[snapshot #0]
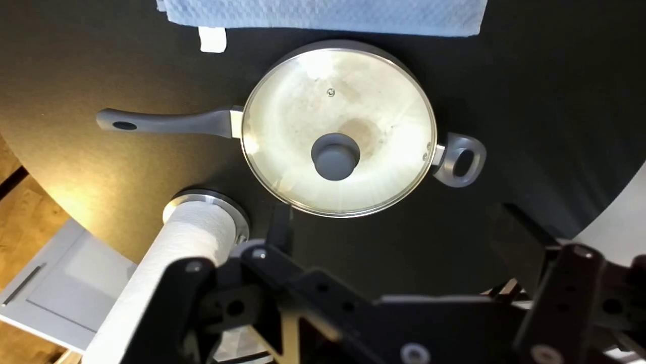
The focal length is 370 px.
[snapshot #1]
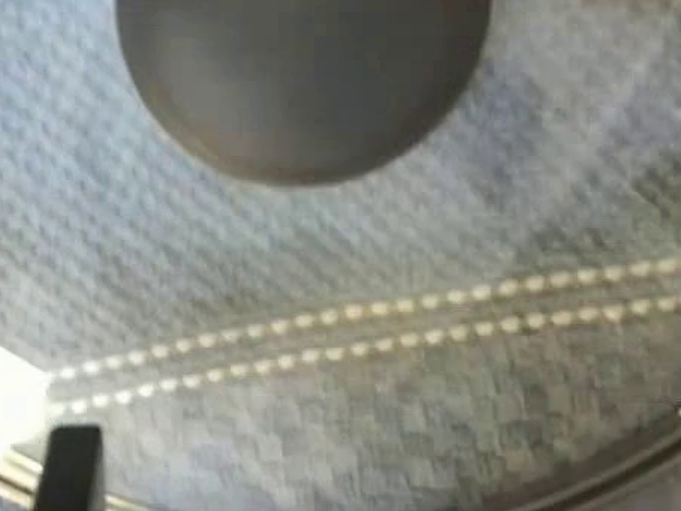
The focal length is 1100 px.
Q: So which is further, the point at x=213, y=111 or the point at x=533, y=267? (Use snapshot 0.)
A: The point at x=213, y=111.
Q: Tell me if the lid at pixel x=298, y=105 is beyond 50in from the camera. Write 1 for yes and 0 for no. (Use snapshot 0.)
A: 0
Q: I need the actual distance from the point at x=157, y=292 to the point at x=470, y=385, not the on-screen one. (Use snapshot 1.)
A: 3.0in.
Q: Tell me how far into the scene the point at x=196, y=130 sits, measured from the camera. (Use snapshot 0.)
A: 20.3in.
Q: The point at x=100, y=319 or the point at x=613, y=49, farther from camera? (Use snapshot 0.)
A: The point at x=100, y=319.
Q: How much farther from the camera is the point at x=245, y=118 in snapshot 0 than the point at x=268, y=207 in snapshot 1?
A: 9.9in.
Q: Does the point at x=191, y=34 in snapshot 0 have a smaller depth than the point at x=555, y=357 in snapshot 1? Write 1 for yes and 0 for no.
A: 0
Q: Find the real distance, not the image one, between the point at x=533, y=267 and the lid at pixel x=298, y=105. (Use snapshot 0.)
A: 18.1in.
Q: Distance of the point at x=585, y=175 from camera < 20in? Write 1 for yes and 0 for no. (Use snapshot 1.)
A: 1
